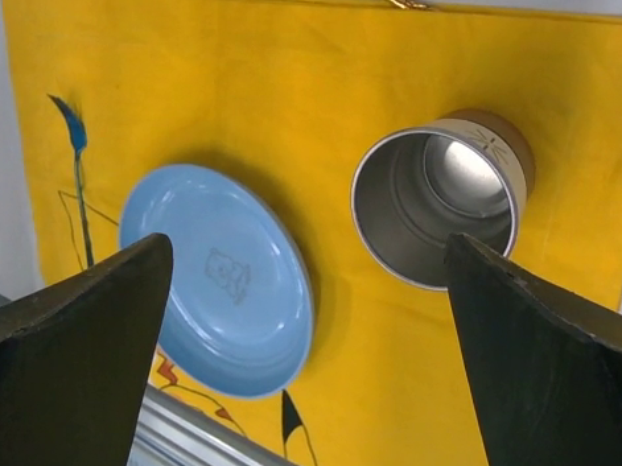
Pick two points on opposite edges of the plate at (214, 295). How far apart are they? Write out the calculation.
Actual size ≈ 19.6 cm
Edge pixels: (175, 164), (268, 397)
Size in pixels = sqrt((268 - 175)^2 + (397 - 164)^2) = 251 px
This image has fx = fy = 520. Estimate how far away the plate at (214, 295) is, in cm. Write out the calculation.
Distance from the camera = focal length * actual size / size in pixels = 520 * 19.6 / 251 = 40.6 cm
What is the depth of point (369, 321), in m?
0.367
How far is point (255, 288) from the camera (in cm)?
41.3
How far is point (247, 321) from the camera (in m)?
0.428
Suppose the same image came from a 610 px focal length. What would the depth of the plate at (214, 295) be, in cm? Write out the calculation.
Distance from the camera = focal length * actual size / size in pixels = 610 * 19.6 / 251 = 47.6 cm
